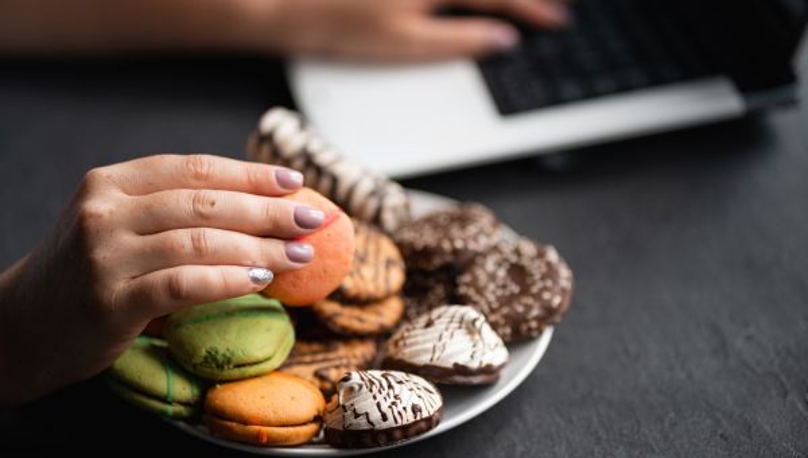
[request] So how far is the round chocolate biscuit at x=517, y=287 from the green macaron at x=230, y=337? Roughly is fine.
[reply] Around 12 centimetres
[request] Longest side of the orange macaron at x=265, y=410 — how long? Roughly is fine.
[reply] Around 4 centimetres
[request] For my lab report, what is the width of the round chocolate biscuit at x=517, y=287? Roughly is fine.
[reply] Around 5 centimetres
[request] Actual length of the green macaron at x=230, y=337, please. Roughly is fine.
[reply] Around 5 centimetres
